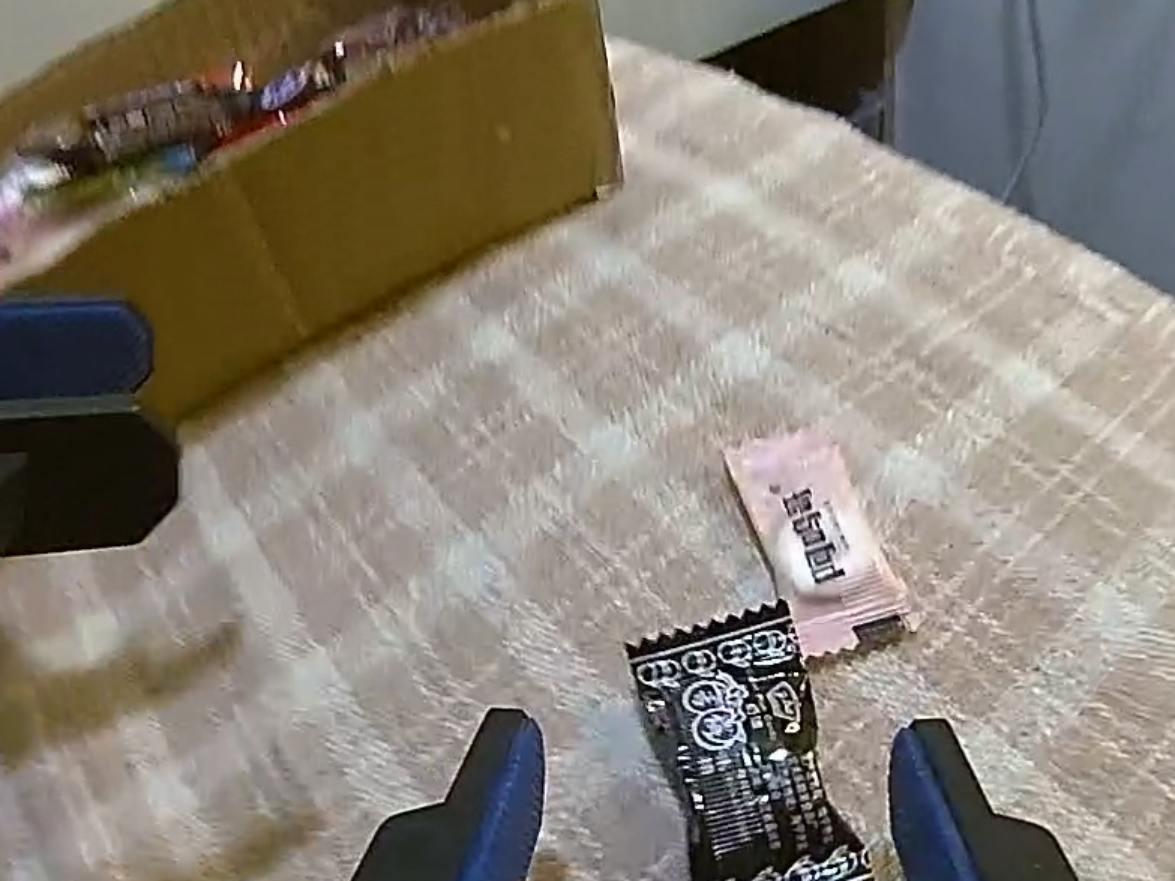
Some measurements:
open gripper how much for the pink packet @ x=838, y=581?
a: 1.9 centimetres
b: 3.4 centimetres
c: 6.1 centimetres
a
please estimate depth for the pink packet @ x=838, y=581
a: 16.4 centimetres
b: 34.7 centimetres
c: 73.2 centimetres
a
